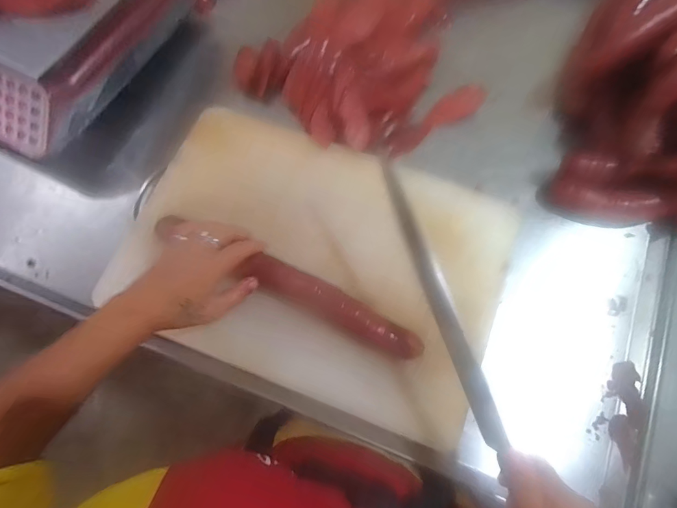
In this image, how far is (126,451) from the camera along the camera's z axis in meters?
0.390

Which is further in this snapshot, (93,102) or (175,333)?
(93,102)

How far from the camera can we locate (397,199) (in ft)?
1.137

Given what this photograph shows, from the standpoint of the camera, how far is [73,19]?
19.87 inches

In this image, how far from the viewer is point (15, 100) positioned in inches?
20.21

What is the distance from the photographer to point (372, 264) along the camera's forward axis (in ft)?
1.500

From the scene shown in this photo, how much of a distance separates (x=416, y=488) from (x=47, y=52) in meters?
0.645

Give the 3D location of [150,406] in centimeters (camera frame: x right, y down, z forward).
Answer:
(-18.6, 15.2, 40.2)

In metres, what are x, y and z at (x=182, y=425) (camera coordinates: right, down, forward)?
(-0.161, 0.177, 0.414)

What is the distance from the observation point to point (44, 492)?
0.329 m

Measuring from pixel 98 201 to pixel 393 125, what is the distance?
0.414m

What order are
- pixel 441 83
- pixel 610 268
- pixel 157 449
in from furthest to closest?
pixel 441 83 > pixel 610 268 > pixel 157 449

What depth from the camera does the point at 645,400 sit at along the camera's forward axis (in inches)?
15.84

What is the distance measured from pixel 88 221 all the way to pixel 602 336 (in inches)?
26.46

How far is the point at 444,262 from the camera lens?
45.2 centimetres

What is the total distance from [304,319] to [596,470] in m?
0.355

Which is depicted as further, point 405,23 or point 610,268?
point 405,23

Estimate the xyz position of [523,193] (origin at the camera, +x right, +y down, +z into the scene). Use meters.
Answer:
(0.250, -0.081, 0.509)

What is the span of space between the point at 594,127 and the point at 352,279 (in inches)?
15.00

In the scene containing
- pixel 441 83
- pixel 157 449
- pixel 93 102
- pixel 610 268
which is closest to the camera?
pixel 157 449

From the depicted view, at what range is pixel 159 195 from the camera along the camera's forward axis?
520mm

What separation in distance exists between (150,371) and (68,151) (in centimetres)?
32.7

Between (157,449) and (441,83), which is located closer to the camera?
(157,449)
